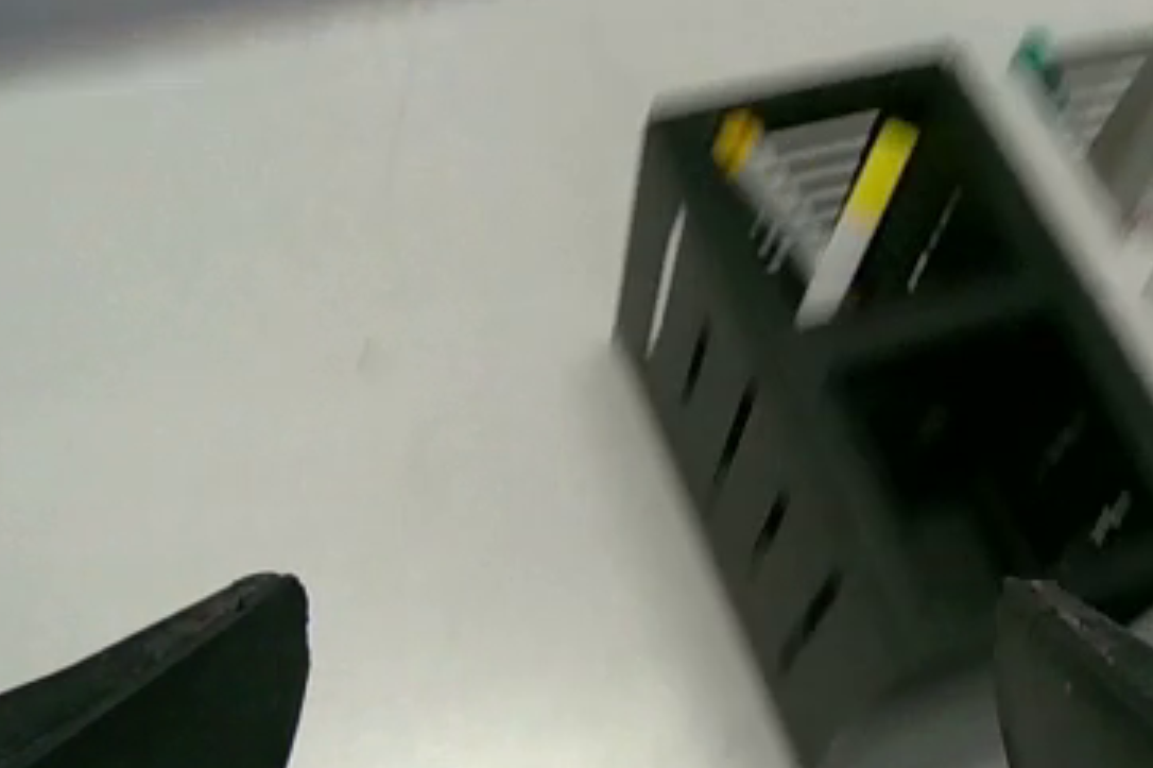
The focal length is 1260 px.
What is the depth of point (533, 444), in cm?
47.4
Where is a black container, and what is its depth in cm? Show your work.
Position in the image: (915, 450)
Edge pixels: (678, 467), (1075, 277)
Size in pixels = sqrt((1075 - 678)**2 + (467 - 277)**2) = 440 px
True size ~ 15.1 cm
Depth = focal length * true size / size in pixels = 1260 * 15.1 / 440 = 43.2 cm
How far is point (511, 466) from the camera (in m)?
0.469
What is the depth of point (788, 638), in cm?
39.3
